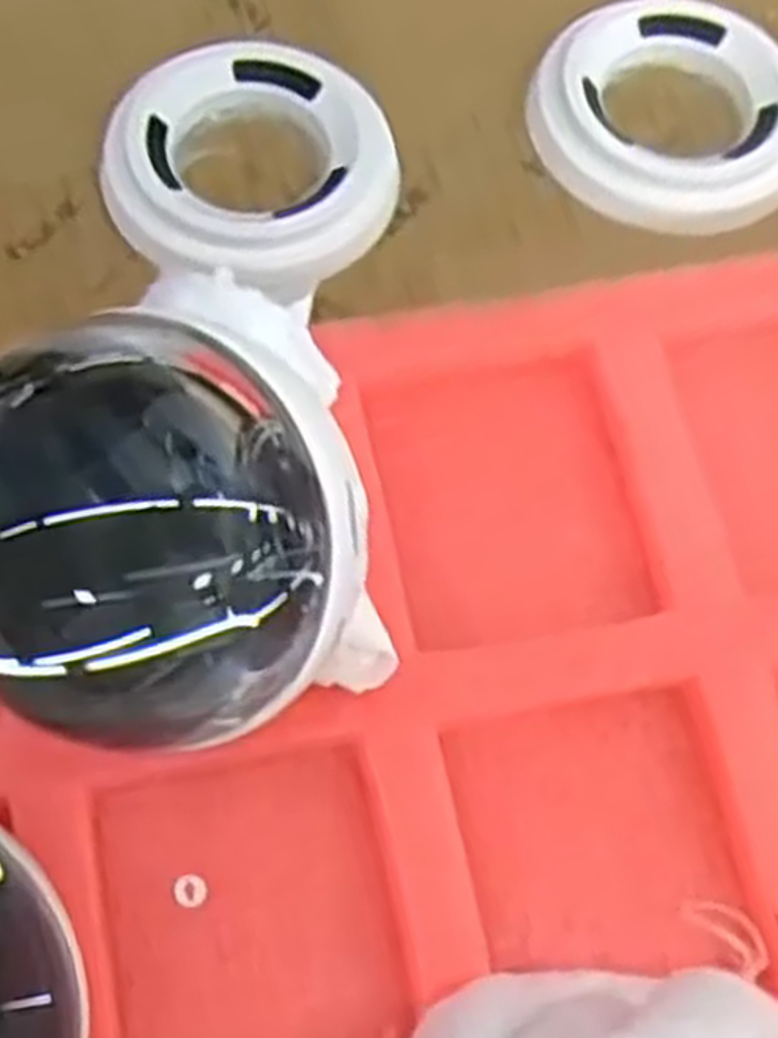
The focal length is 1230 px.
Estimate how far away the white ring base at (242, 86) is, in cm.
30.1
